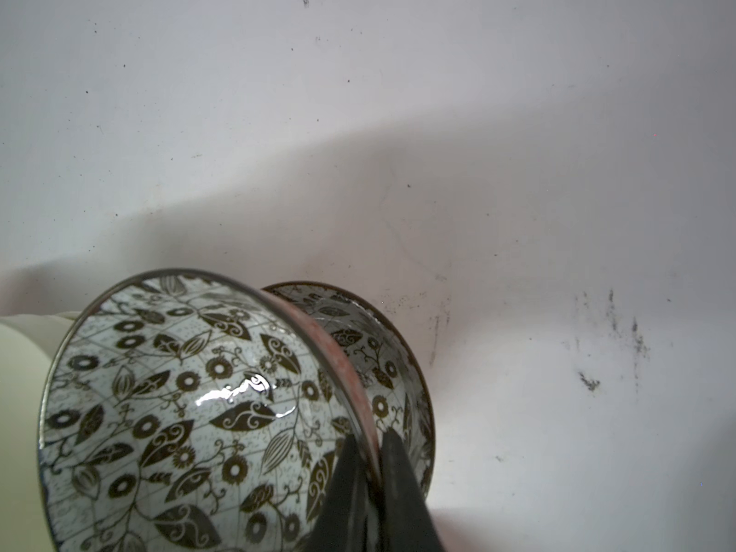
Of the pair point (647, 65) and point (48, 431), the one farther out is point (647, 65).
Of the pair point (376, 486) and point (257, 94), the one farther out is point (257, 94).
Of the pair point (355, 473) and point (89, 531), the one farther out is point (89, 531).
From the lens, point (594, 401) is about 16 cm away.
Taking depth into account, point (89, 531) and point (355, 473) are 11 cm apart.
